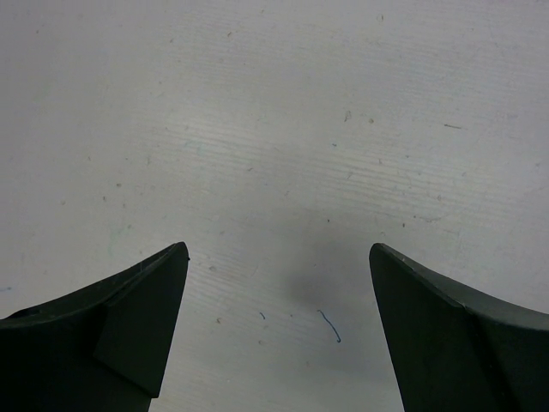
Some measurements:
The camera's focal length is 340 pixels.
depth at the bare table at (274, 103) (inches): 9
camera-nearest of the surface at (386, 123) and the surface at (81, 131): surface at (386, 123)
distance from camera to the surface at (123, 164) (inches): 10
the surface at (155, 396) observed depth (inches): 4
